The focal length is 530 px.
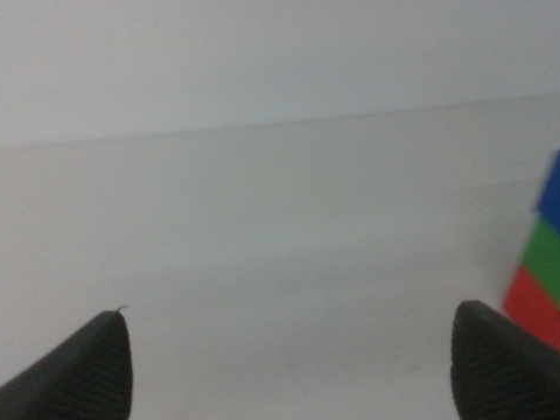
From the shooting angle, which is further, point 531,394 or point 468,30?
point 468,30

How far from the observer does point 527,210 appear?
1.830 feet

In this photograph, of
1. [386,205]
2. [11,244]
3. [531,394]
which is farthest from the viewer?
[386,205]

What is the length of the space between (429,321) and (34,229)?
0.367 m

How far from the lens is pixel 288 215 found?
1.736 feet

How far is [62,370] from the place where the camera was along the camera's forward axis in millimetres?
89

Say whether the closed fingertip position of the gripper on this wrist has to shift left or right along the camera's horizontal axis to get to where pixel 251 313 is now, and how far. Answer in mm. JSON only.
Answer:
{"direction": "left", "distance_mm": 25}

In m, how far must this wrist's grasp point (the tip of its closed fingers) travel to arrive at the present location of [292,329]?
0.304

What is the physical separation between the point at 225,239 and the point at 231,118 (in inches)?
8.46

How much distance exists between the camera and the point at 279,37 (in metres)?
0.609

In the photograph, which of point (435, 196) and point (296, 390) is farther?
point (435, 196)

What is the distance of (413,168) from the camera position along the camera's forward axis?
1.997ft

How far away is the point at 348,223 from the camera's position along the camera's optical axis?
52.3 centimetres

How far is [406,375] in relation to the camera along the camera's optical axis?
0.388 metres

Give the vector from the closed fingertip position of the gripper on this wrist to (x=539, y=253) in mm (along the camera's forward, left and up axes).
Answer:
(245, -175, 1)

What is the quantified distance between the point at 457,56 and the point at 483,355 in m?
0.653

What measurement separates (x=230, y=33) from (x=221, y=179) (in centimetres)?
16.5

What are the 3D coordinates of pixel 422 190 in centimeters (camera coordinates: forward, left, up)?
(57.7, -15.5, 2.1)

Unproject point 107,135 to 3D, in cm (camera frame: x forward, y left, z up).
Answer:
(63.0, 20.6, 8.9)

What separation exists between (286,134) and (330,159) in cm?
7.1

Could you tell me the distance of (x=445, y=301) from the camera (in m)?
0.445

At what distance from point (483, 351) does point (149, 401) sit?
12.19 inches

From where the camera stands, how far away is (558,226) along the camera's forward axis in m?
0.344

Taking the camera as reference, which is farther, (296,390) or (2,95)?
(2,95)

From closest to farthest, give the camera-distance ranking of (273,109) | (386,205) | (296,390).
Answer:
(296,390) < (386,205) < (273,109)

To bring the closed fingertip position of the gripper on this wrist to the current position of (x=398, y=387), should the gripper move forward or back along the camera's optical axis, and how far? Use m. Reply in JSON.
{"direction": "forward", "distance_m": 0.260}

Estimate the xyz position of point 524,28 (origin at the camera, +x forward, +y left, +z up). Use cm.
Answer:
(68.4, -31.2, 23.2)
